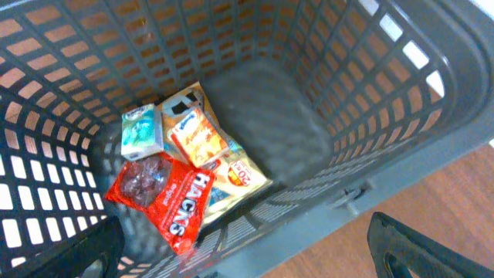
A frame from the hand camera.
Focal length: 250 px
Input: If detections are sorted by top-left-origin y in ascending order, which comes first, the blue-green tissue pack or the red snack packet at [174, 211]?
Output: the blue-green tissue pack
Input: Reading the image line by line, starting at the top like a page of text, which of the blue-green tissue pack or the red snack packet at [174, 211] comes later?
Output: the red snack packet
